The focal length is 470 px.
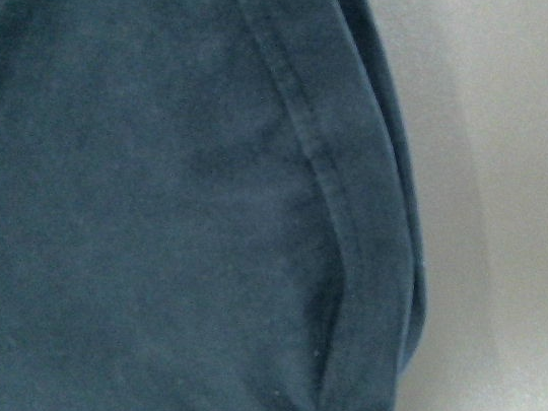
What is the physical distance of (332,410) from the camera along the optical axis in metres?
0.14

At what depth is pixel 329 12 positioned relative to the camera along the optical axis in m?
0.13

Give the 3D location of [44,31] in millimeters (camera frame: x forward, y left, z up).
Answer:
(133, 65, 49)

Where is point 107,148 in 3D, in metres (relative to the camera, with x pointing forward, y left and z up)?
(0.137, 0.048, 0.016)

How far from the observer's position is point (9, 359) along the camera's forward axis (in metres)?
0.15

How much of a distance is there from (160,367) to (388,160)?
0.09 metres

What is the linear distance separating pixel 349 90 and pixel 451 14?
0.111 ft

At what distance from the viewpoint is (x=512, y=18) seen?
0.13 m

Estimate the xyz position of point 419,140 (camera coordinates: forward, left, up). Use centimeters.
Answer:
(13.2, -4.1, 1.8)

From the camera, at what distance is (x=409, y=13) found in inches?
5.03

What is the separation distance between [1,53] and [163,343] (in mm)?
96

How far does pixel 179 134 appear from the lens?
0.441 feet

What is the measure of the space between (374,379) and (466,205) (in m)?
0.06

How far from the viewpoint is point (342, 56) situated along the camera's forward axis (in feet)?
0.42

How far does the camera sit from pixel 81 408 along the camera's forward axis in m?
0.15

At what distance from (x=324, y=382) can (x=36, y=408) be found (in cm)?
9.3

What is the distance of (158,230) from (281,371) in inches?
2.19

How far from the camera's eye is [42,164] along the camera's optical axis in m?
0.14
